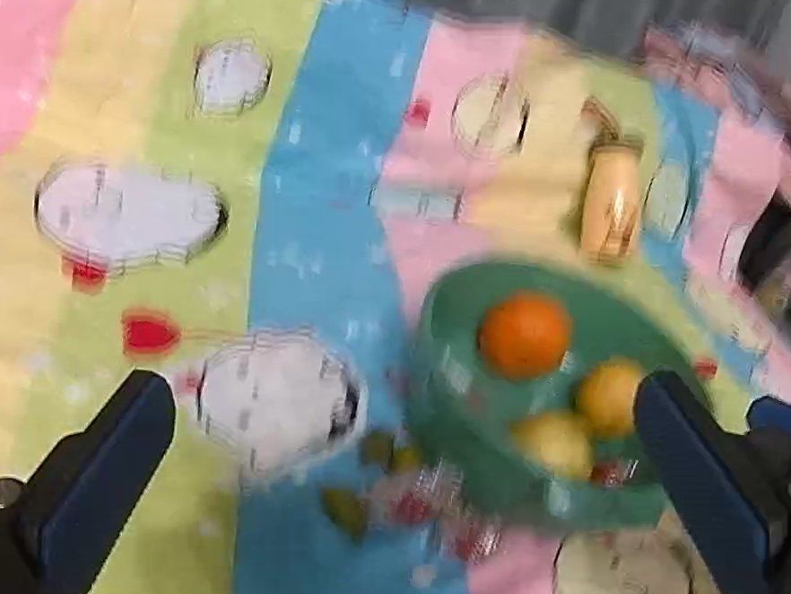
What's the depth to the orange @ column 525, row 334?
369 millimetres
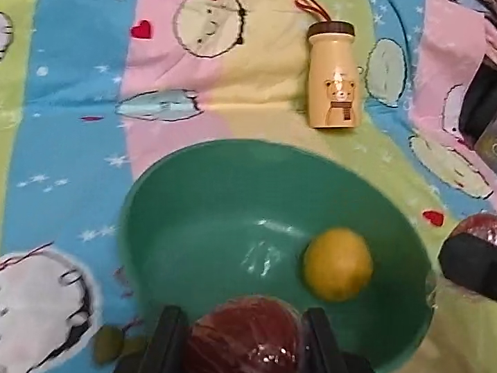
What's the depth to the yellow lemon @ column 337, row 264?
304 millimetres
